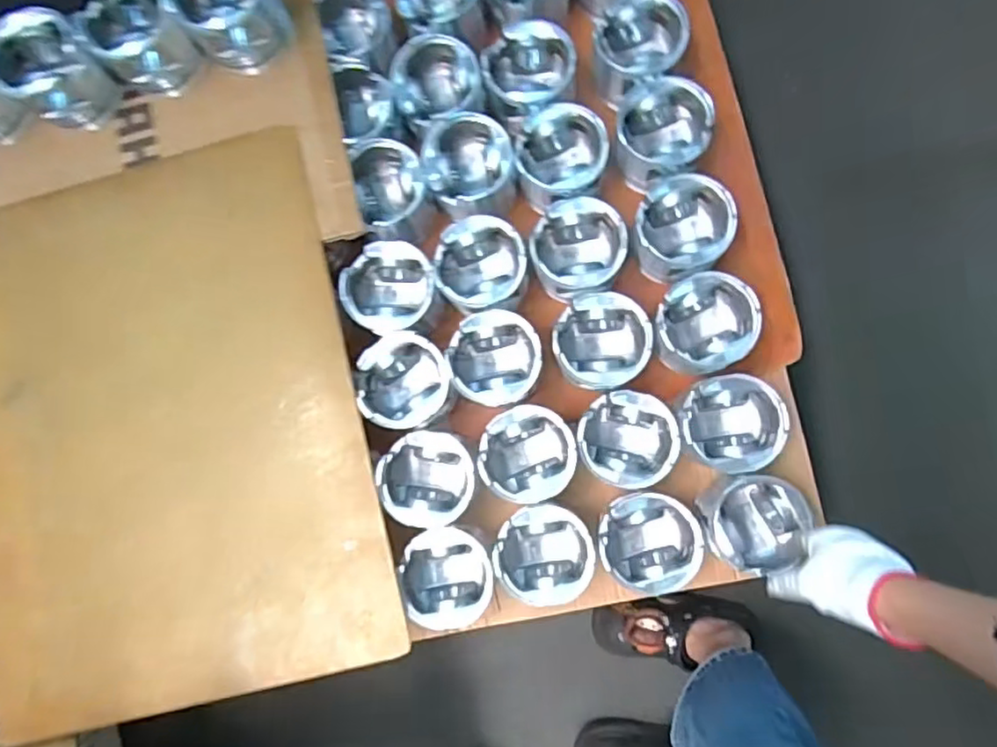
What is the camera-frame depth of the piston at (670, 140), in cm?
81.1
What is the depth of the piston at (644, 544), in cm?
74.9
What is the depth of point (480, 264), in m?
0.773
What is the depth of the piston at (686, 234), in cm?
78.1
